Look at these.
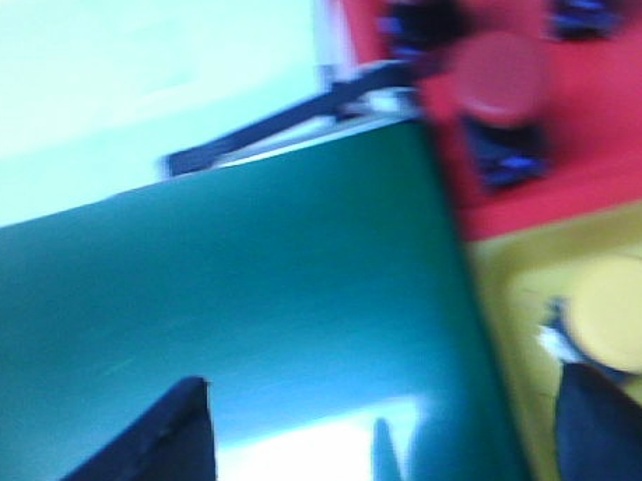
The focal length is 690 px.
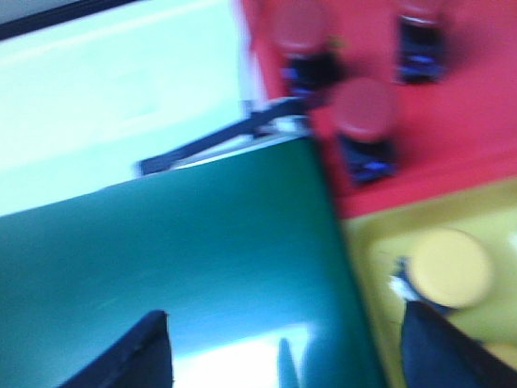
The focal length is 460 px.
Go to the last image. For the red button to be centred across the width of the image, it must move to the left.
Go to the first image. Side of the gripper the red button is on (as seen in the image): right
